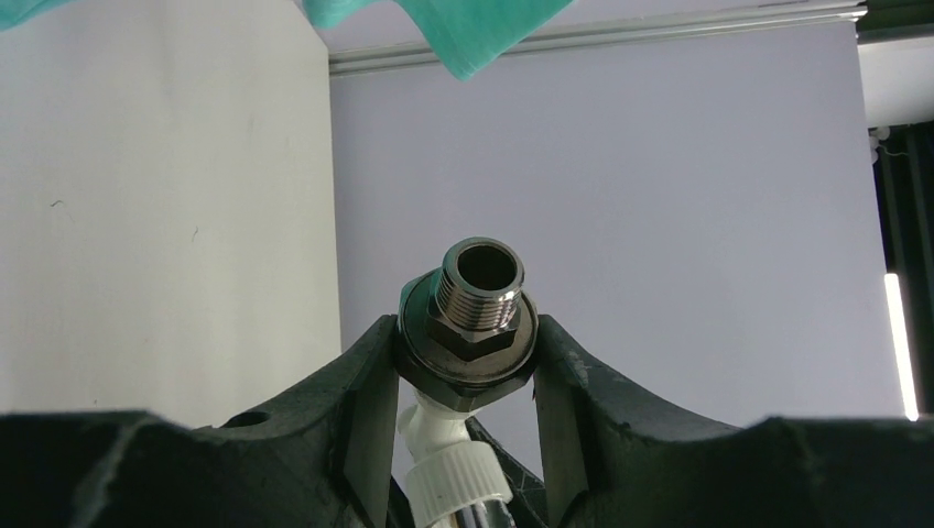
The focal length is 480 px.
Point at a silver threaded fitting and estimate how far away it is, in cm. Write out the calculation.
Location: (481, 275)
Opposite edges: (463, 328), (496, 241)
Apparent size = sqrt((496 - 463)^2 + (328 - 241)^2) = 93 px
Real size: about 2.4 cm
Distance = focal length * real size / apparent size = 480 * 2.4 / 93 = 12.4 cm
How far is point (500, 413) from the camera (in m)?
0.81
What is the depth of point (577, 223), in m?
0.83
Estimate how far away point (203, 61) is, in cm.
47.8
